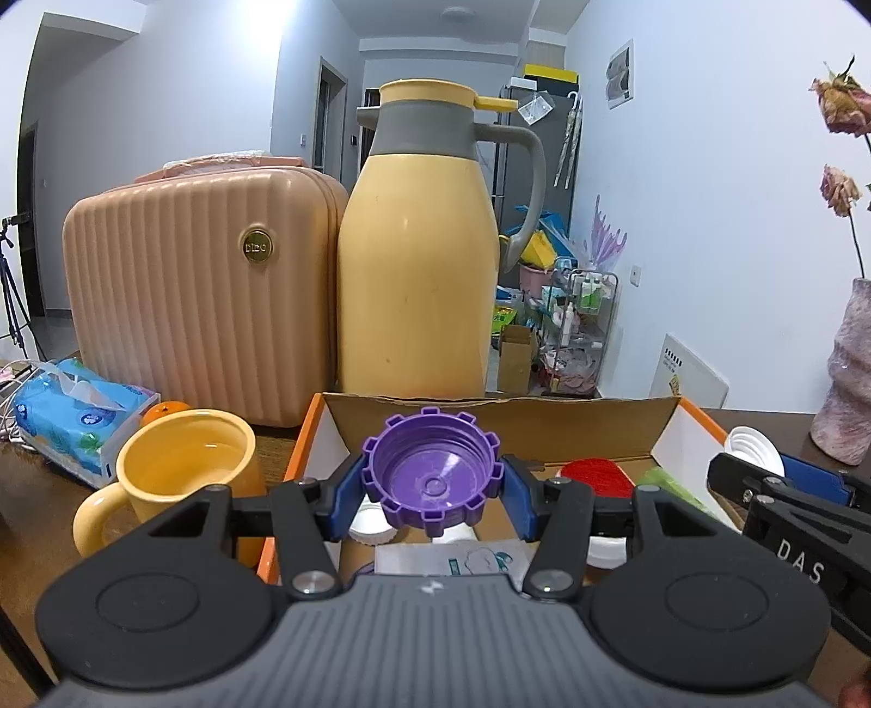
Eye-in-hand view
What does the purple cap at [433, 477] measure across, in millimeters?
Something like 51 millimeters.

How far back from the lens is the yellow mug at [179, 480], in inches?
Its depth is about 9.5 inches.

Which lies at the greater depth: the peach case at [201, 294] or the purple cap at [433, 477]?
Probably the peach case.

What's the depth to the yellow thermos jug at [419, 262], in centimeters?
Maybe 29.8 centimeters.

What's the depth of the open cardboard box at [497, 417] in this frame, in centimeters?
Close to 32.6 centimeters.

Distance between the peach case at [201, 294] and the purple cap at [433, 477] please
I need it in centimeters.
Around 26.8 centimeters, point to point.

